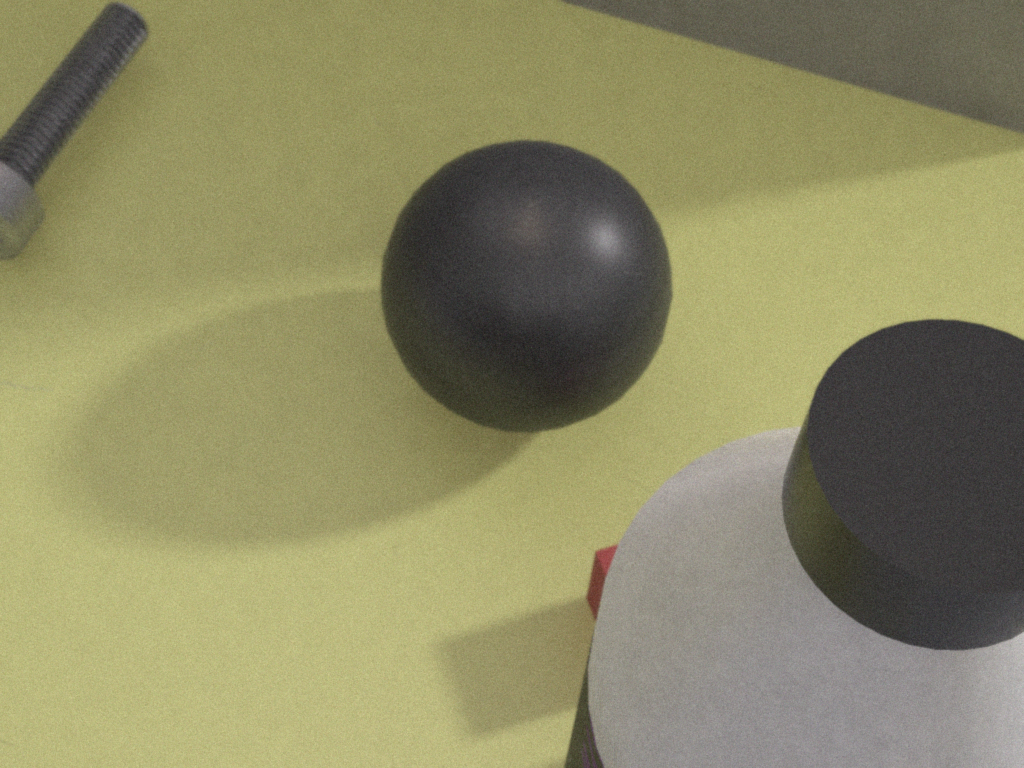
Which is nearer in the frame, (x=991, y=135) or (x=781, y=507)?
(x=781, y=507)

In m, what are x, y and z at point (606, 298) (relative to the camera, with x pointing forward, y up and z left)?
(0.290, 0.015, -0.017)

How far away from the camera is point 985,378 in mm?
158

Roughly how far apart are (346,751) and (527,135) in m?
0.152

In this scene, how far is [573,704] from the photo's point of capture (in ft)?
0.981

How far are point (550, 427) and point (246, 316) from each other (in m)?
0.076

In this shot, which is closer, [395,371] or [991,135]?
[395,371]

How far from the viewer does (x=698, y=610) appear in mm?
177

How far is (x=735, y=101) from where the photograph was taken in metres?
0.382

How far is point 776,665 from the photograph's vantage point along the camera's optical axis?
0.168m

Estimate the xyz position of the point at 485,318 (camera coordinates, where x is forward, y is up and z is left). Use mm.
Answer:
(288, 12, 5)

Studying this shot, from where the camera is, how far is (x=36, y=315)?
1.115ft

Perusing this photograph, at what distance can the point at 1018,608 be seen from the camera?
14.9 centimetres

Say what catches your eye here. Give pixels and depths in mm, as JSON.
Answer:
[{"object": "bolt", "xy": [61, 118], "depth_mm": 349}]

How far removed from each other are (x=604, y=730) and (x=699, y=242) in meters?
0.183

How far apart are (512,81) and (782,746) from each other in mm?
240

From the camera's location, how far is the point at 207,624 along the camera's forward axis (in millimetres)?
304

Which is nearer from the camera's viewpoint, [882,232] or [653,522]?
[653,522]
